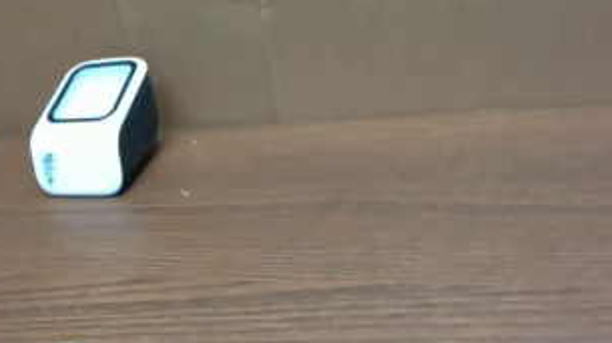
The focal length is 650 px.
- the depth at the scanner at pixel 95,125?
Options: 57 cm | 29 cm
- 57 cm
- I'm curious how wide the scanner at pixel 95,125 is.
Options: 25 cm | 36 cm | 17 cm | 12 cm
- 12 cm
